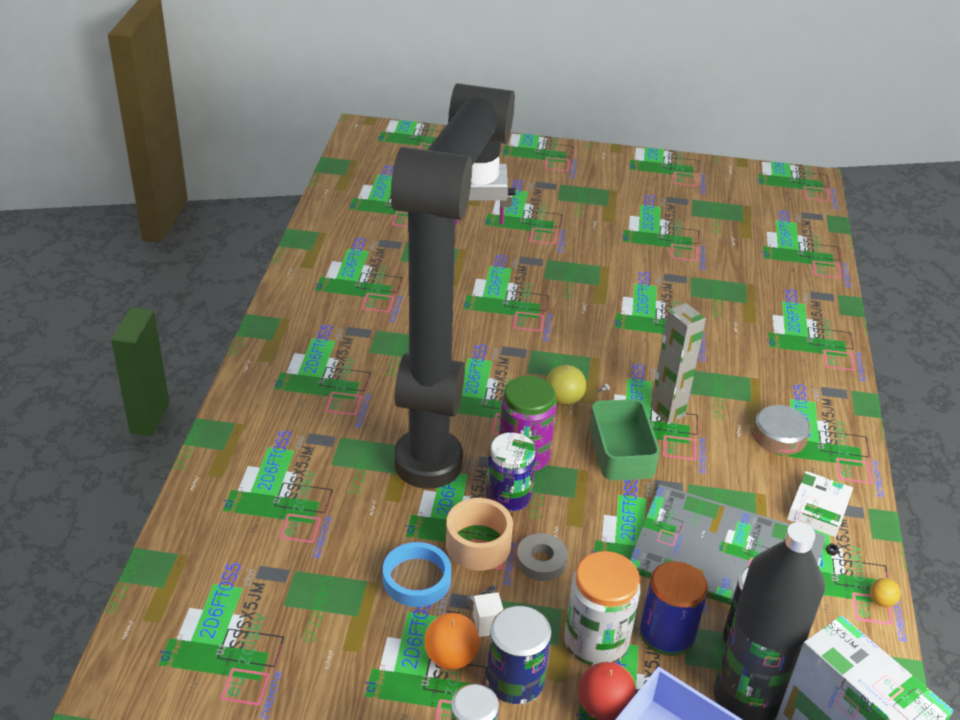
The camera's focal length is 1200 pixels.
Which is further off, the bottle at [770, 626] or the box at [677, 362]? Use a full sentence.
Of the bottle at [770, 626] and the box at [677, 362], the camera is farther from the box.
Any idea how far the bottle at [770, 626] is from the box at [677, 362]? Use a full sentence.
From the bottle at [770, 626] to the box at [677, 362] it is 0.55 m.
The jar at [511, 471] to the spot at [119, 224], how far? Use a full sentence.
The actual distance between the jar at [511, 471] and the spot at [119, 224] is close to 2.38 m.
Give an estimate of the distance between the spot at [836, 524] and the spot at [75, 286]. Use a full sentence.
The spot at [75, 286] lies at a distance from the spot at [836, 524] of about 2.44 m.
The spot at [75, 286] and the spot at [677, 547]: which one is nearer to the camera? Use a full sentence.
Comparing the spot at [75, 286] and the spot at [677, 547], the smaller distance from the camera belongs to the spot at [677, 547].
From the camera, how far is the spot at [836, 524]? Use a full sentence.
The image puts the spot at [836, 524] at a depth of 1.72 m.
